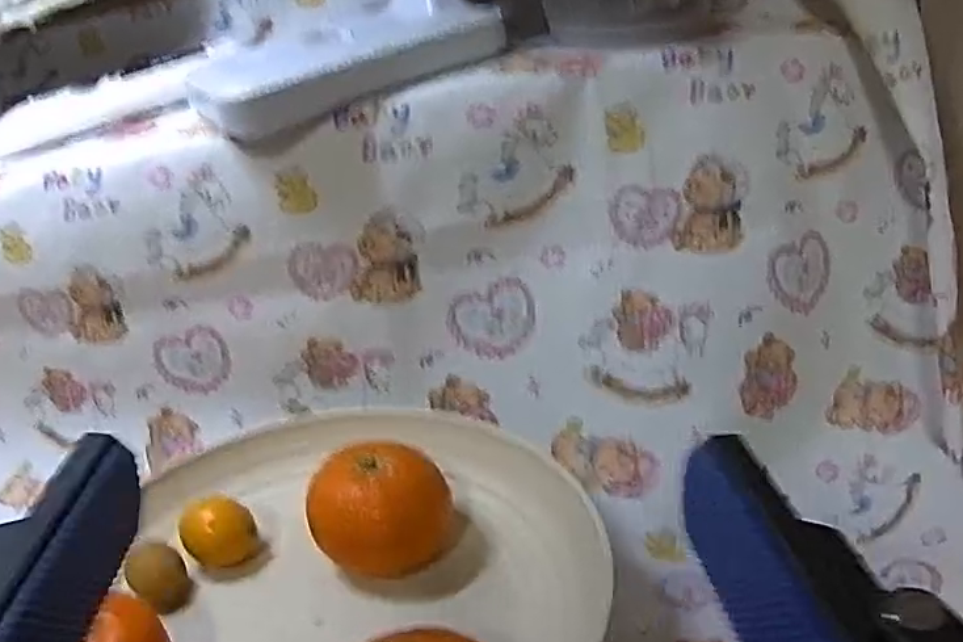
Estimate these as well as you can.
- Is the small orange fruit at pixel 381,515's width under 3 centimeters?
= no
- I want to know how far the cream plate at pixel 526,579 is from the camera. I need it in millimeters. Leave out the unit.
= 246
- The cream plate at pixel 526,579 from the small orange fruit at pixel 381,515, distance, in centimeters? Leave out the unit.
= 5.3
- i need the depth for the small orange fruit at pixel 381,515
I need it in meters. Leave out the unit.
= 0.250
